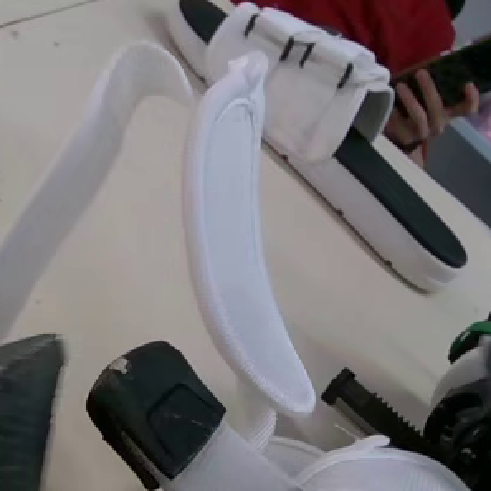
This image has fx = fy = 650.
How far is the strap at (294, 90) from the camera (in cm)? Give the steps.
Real span ≈ 7.5 cm
Edges: (271, 142), (321, 30)
Span in pixels = √((321 - 271)² + (142 - 30)²) = 123 px
Distance from the camera = focal length · real span / span in pixels = 650 · 7.5 / 123 = 39.6 cm
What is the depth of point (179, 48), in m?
0.42
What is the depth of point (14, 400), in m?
0.08
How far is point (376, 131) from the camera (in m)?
0.46
